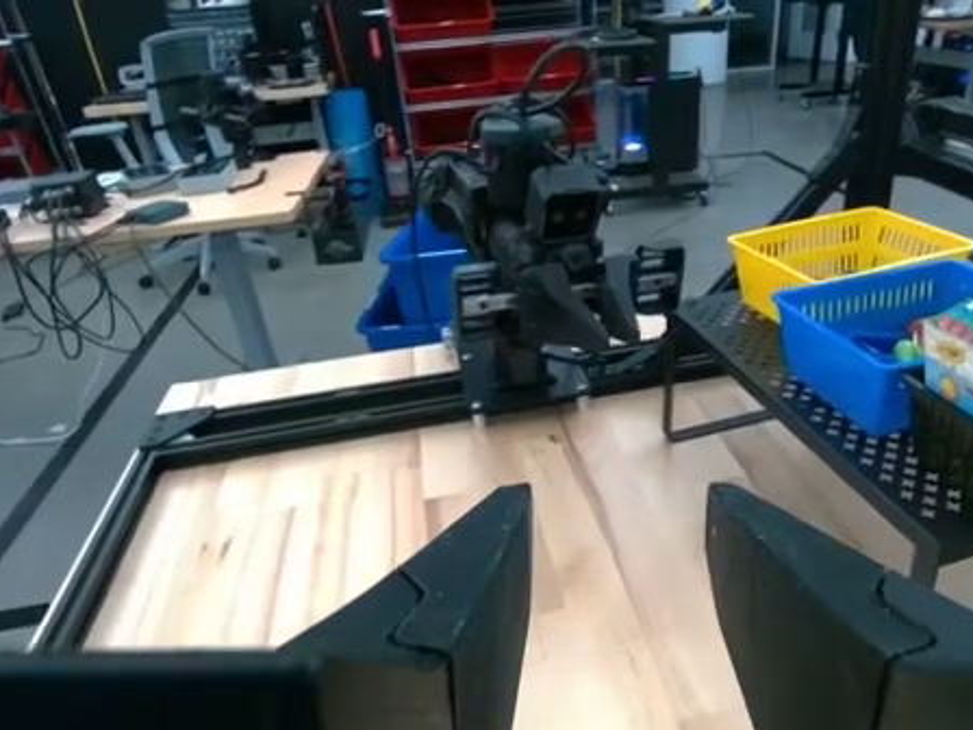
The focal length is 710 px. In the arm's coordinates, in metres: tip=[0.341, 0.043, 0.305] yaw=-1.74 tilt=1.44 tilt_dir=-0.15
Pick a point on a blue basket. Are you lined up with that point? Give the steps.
Blue basket: at (845, 313)
Where the gripper would land if lowered straight down: below the image
Gap right in the image ≈ 0.167 m
Gap up in the image ≈ 0.364 m
Image right, in the arm's axes = (cos(yaw), sin(yaw)) = (cos(-1.74), sin(-1.74)) = (-0.168, -0.986)
Image up, in the arm's axes = (-sin(yaw), cos(yaw)) = (0.986, -0.168)
Move = gap right × image right + gap up × image up = 0.167 × (-0.168, -0.986) + 0.364 × (0.986, -0.168) = (0.331, -0.226) m
New position = tip + move = (0.341, 0.043) + (0.331, -0.226) = (0.672, -0.183) m
Length of the move = √(0.331² + (-0.226)²) = 0.401 m
Lined up (within 0.02 m)? 0.401 ≥ 0.02, so no
